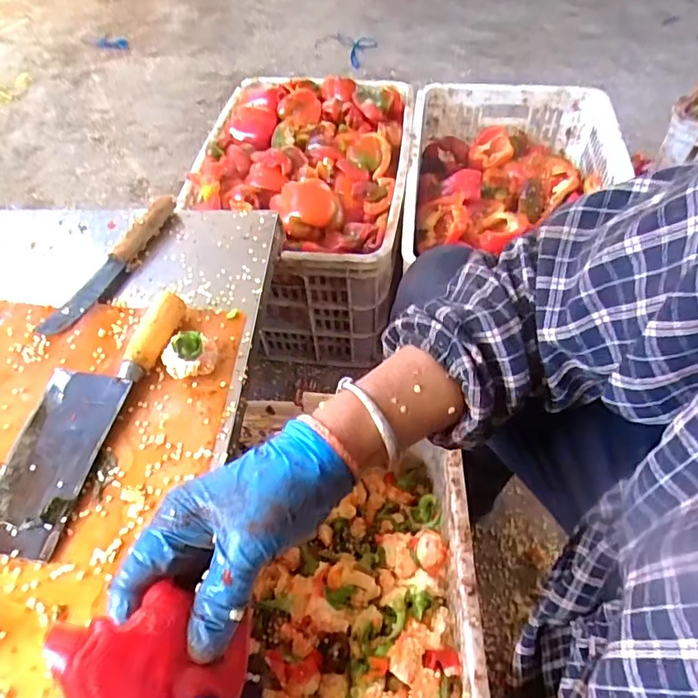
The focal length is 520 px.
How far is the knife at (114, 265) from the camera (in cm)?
61.1
